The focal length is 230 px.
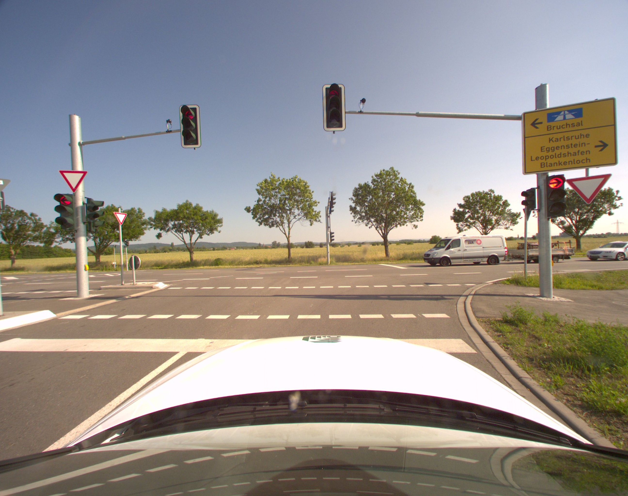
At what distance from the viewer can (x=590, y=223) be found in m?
33.5

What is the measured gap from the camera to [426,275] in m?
12.2

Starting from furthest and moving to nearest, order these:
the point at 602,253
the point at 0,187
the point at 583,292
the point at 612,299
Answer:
the point at 602,253, the point at 583,292, the point at 612,299, the point at 0,187

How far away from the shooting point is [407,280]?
10610 mm

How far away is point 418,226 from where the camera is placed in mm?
33615

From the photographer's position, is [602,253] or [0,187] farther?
[602,253]

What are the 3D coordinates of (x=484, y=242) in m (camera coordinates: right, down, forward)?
(12.50, -0.28, 17.72)

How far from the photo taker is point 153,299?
7275 mm

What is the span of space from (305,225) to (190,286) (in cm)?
2296

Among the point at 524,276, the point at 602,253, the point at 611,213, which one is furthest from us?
the point at 611,213

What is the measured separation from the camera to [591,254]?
62.6 feet

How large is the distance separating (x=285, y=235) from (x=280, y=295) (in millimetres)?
25925

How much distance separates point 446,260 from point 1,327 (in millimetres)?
20564

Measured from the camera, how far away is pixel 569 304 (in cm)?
607

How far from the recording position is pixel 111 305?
6691 mm

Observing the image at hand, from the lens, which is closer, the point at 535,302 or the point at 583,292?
the point at 535,302

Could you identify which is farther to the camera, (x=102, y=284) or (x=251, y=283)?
(x=102, y=284)

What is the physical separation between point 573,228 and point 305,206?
4059cm

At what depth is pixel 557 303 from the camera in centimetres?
613

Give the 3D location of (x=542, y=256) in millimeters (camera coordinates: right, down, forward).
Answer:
(17193, 729, 18055)

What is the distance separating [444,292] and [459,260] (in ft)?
39.9

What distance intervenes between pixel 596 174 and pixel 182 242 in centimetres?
3842

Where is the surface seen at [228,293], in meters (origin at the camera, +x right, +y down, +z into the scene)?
(-3.19, 1.63, 8.30)
